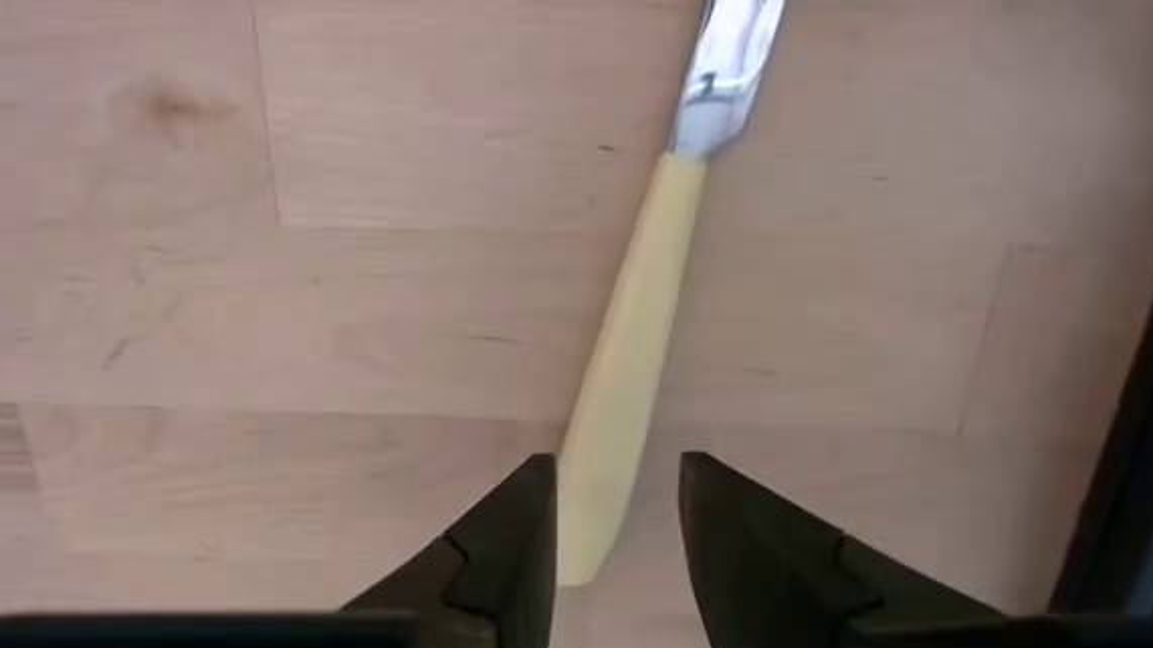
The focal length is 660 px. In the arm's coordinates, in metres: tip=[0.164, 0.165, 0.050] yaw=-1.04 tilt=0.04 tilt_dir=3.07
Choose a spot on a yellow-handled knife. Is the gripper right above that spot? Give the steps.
Yellow-handled knife: at (622, 364)
Where the gripper would land: (599, 351)
Offset right in the image ≈ 0.006 m
Offset up in the image ≈ -0.004 m
Image right, in the arm's axes = (cos(yaw), sin(yaw)) = (cos(-1.04), sin(-1.04)) = (0.506, -0.862)
Image up, in the arm's axes = (-sin(yaw), cos(yaw)) = (0.862, 0.506)
Move = offset right · image right + offset up · image up = 0.006 · (0.506, -0.862) + (-0.004) · (0.862, 0.506) = (0.000, -0.007) m
New position = tip + move = (0.164, 0.165) + (0.000, -0.007) = (0.164, 0.158) m
Distance to move = √(0.000² + (-0.007)²) = 0.007 m
Lined up (within 0.02 m)? 0.007 < 0.02, so yes
